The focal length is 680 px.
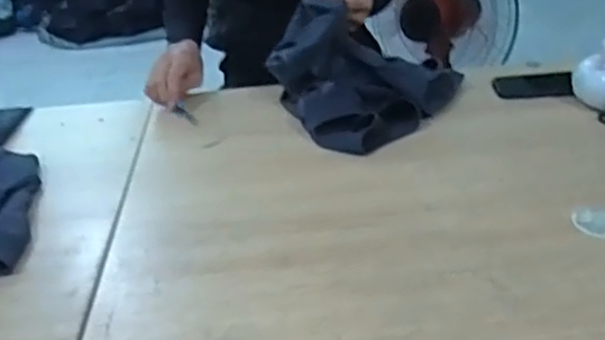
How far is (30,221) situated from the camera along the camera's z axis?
87.9cm

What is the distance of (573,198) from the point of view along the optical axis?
0.848m

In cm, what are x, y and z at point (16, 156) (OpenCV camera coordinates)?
(-42.6, -2.0, 101.4)

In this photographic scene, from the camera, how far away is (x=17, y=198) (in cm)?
90.6

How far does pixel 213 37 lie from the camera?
1441 millimetres

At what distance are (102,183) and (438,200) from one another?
0.468 metres

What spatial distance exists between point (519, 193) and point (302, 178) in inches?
11.28

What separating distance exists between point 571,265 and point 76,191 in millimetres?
649

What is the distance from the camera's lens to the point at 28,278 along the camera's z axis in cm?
79.1

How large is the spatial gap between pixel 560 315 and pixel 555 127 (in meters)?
0.393

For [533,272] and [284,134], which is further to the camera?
[284,134]

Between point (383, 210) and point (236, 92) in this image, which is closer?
point (383, 210)

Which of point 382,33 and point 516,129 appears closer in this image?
point 516,129

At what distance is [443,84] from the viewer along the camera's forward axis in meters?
1.108

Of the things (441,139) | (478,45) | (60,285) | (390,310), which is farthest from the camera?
(478,45)

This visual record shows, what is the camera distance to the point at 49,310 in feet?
2.440

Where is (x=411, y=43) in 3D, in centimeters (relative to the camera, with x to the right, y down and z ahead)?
(28.4, -33.0, 175.9)

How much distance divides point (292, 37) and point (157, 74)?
236mm

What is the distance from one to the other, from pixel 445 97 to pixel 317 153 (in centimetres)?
25.5

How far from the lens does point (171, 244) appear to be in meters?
0.840

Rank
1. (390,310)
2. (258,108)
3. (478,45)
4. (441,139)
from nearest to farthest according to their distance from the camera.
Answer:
(390,310) → (441,139) → (258,108) → (478,45)

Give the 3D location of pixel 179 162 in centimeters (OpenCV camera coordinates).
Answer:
(-18.3, -1.2, 100.5)

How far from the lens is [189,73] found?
115.4cm
